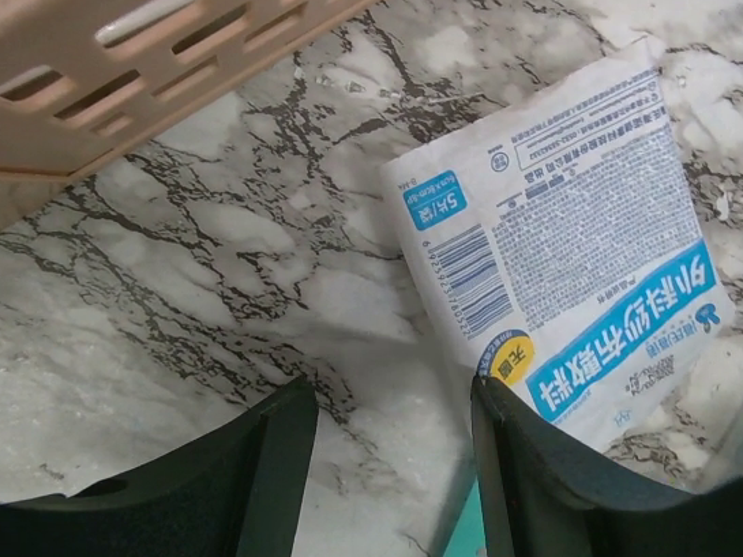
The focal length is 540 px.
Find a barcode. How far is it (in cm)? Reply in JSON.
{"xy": [469, 274], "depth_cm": 14.2}
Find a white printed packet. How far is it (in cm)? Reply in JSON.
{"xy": [547, 226], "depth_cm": 14.6}
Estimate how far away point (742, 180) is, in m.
0.185
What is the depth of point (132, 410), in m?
0.141
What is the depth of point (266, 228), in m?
0.140
